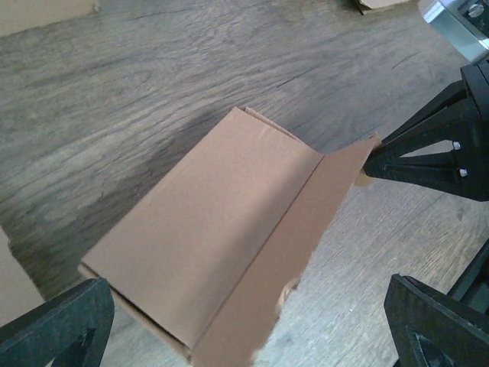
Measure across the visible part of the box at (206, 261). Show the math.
Actual span ≈ 17.2 cm
Opposite edges: (151, 330), (304, 144)
Apparent span = sqrt((304 - 151)^2 + (330 - 144)^2) = 241 px
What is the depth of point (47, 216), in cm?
23.9
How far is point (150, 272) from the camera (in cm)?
18.5
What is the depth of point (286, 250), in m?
0.184
